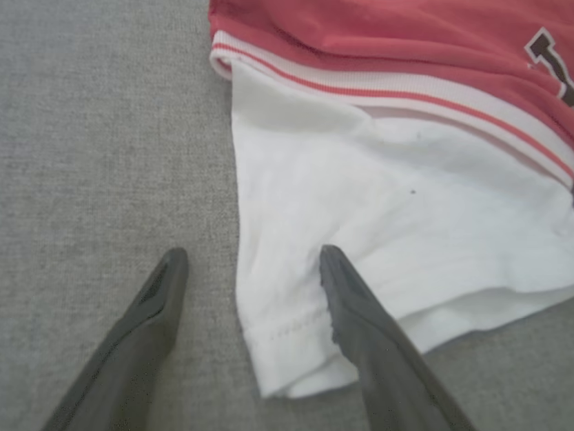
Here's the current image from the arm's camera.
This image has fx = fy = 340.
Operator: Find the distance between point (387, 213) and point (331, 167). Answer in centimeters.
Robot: 2.5
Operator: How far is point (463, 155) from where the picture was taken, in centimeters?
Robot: 13.3
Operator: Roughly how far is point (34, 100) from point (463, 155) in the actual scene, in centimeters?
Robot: 15.5
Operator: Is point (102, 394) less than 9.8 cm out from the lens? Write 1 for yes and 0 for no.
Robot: 1
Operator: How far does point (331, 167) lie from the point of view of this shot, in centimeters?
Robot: 12.1
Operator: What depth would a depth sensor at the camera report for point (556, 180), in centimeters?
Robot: 13.7
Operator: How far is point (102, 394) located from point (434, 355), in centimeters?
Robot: 9.2
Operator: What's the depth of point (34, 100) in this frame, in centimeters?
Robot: 10.6
